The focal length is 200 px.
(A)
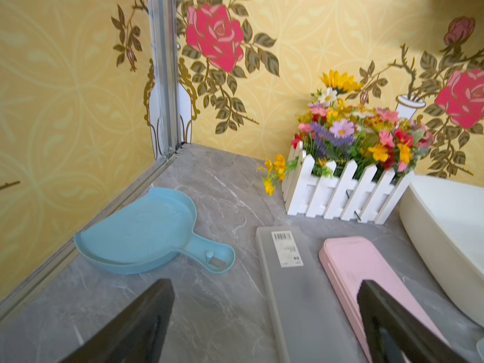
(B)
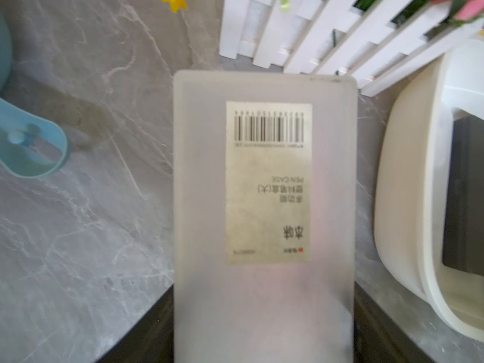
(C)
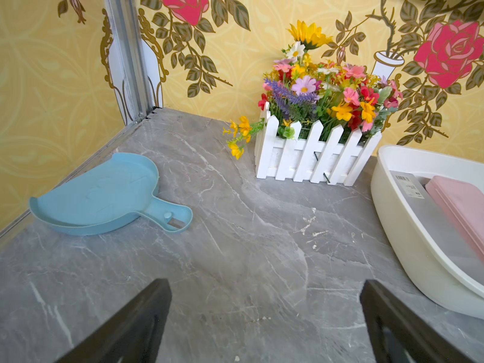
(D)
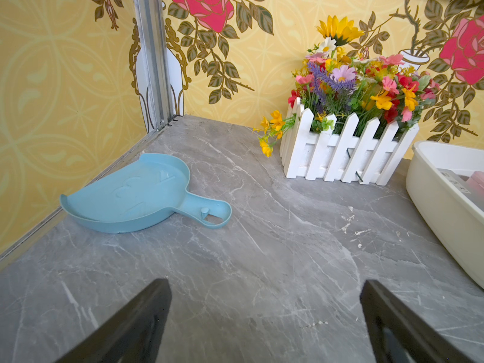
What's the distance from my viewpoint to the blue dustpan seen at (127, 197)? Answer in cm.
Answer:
~28.9 cm.
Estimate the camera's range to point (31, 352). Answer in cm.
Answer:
~16.9 cm.
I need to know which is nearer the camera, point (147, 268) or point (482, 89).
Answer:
Point (147, 268).
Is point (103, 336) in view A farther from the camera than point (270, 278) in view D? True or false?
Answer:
False.
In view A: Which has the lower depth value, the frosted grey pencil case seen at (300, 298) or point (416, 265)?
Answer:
The frosted grey pencil case seen at (300, 298).
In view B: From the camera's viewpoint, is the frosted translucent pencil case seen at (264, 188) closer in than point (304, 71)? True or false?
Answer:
True.
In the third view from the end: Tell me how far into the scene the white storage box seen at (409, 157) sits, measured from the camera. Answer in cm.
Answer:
~18.4 cm.
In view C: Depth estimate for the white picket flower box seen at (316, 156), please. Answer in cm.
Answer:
~35.6 cm.
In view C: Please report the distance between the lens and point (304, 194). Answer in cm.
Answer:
~36.3 cm.
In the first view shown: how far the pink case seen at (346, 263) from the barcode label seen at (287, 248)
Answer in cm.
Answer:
~8.4 cm.
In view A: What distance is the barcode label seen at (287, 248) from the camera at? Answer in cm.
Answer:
~28.8 cm.
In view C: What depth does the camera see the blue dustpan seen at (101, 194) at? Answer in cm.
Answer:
~31.5 cm.
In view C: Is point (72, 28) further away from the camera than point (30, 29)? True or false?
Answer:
True.
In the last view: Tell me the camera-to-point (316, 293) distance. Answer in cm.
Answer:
~21.0 cm.
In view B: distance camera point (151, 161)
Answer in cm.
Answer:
~19.5 cm.
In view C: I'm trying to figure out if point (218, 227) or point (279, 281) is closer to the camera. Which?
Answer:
Point (279, 281).
